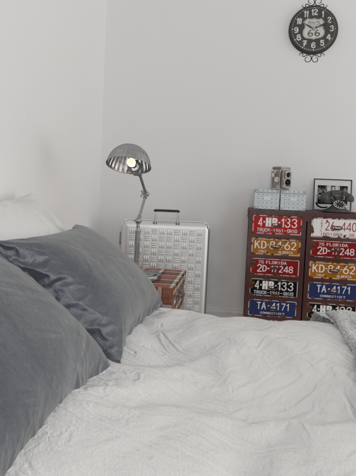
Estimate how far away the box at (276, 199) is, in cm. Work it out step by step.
Edge pixels: (253, 198), (306, 201)
Physical size ≈ 35.0 cm
Apparent size = √((306 - 253)² + (201 - 198)²) = 53 px
Focal length ≈ 570 px
Depth = focal length · physical size / apparent size = 570 · 35.0 / 53 = 376.4 cm
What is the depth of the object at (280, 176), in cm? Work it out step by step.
Edge pixels: (281, 166), (281, 189)
Physical size ≈ 15.0 cm
Apparent size = 189 - 166 = 23 px
Depth = focal length · physical size / apparent size = 570 · 15.0 / 23 = 371.7 cm
